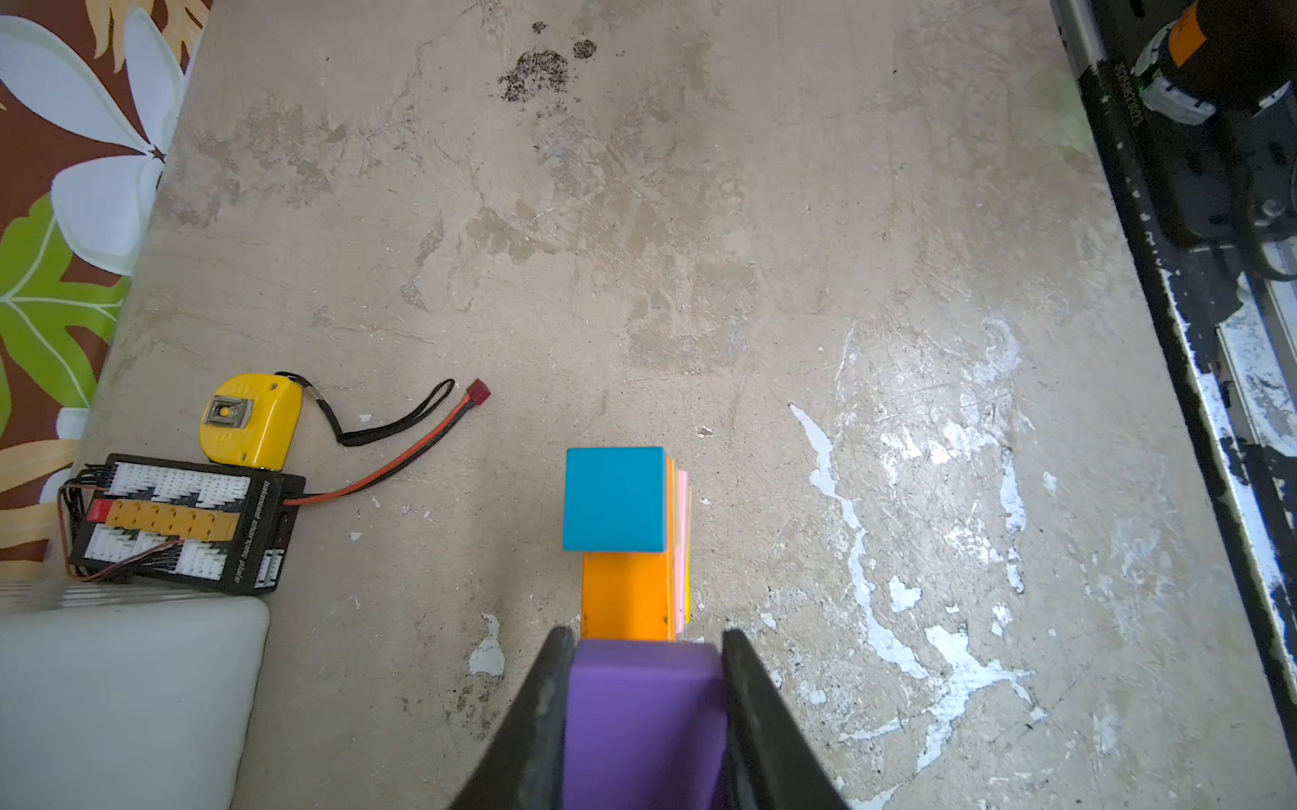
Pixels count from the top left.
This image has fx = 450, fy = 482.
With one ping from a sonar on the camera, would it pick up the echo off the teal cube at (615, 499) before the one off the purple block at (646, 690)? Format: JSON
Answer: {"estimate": "no"}
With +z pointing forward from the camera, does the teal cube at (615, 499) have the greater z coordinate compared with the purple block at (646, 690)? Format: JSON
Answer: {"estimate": "yes"}
